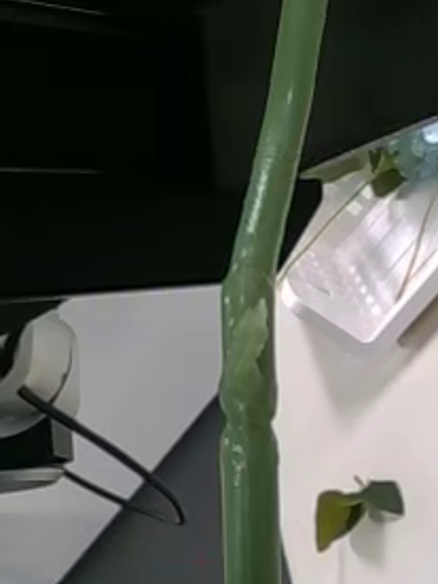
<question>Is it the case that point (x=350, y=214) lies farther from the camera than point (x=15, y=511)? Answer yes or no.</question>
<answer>No</answer>
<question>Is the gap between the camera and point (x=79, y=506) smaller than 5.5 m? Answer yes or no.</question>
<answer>Yes</answer>
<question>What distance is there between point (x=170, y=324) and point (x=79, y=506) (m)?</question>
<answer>0.86</answer>
